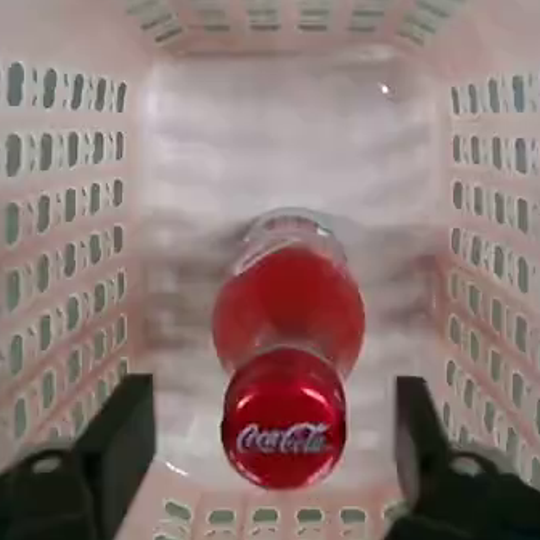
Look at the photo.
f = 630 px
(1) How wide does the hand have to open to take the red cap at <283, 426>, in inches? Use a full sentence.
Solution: Edge to edge, the red cap at <283, 426> spans 1.0 in.
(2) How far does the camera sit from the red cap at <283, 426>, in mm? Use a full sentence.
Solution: Along the camera's viewing axis, the red cap at <283, 426> is 125 mm out.
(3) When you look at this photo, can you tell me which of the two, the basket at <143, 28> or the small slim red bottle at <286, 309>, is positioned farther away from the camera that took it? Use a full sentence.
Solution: Of the two, the basket at <143, 28> and the small slim red bottle at <286, 309>, the farther is the basket.
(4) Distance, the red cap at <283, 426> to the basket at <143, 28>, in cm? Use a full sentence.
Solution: The red cap at <283, 426> and the basket at <143, 28> sit about 18.8 cm from each other.
